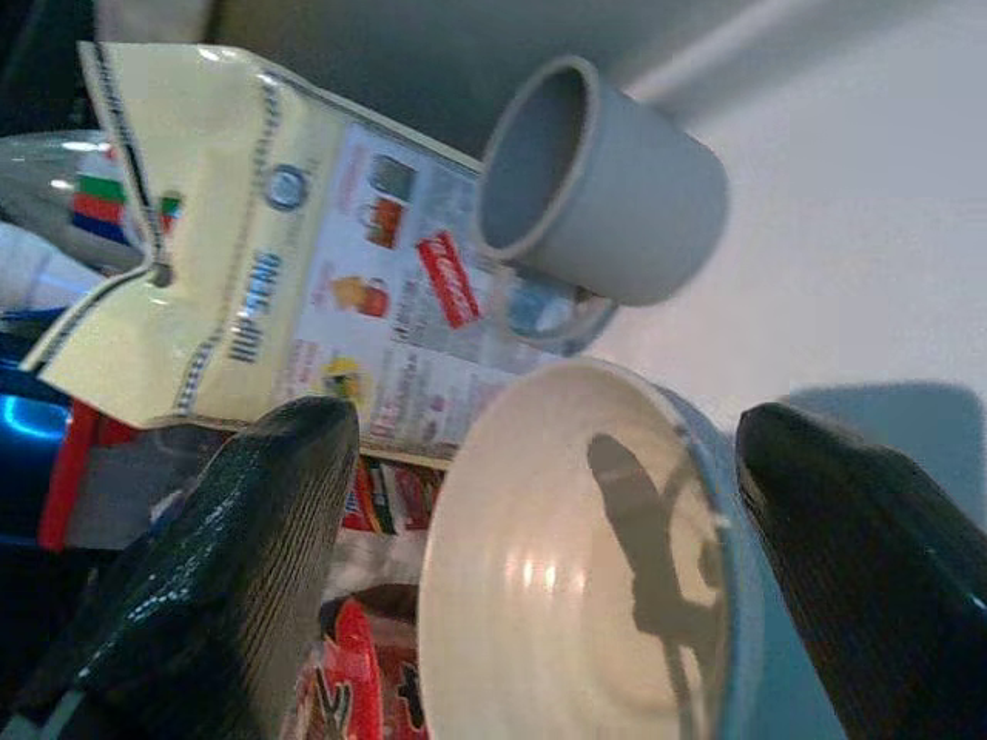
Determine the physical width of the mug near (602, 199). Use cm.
7.4 centimetres
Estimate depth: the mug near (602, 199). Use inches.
9.0 inches
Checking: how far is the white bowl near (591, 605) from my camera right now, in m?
0.249 metres
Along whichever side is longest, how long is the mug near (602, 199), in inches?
4.2 inches
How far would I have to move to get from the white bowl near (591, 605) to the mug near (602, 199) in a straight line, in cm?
15.7 centimetres
